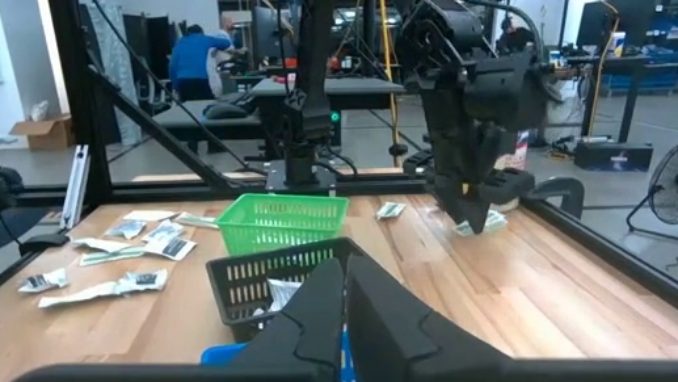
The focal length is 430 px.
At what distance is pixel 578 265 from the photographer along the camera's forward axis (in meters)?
0.52

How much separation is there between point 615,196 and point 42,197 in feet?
9.92

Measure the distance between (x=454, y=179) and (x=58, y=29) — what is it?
64.9 centimetres

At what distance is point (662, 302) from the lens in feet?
1.45

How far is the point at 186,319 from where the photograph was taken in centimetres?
40.1

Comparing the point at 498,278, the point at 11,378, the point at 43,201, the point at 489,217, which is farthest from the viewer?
the point at 43,201

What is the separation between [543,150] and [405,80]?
3.66 m

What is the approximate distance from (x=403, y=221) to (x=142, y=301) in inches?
15.08

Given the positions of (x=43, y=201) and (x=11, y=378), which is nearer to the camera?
(x=11, y=378)

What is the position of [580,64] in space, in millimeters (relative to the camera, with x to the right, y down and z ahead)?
(1810, -947, 3346)

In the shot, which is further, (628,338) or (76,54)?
(76,54)

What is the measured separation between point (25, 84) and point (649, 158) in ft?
17.16

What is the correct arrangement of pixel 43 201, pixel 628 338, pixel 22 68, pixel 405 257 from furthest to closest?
pixel 22 68, pixel 43 201, pixel 405 257, pixel 628 338

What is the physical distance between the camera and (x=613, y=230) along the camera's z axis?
2.25 metres

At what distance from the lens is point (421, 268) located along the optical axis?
51.0 centimetres

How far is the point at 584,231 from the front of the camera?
581mm

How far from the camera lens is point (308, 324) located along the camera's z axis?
0.07 metres

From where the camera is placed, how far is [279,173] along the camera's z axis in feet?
2.62

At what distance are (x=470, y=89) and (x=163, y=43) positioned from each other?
393.2 centimetres

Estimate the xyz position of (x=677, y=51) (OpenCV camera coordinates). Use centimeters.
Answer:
(324.8, -133.6, 435.2)

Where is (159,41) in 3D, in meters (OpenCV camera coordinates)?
(-1.634, -1.359, 3.762)

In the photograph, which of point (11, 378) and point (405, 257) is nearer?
point (11, 378)

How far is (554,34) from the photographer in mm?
4059
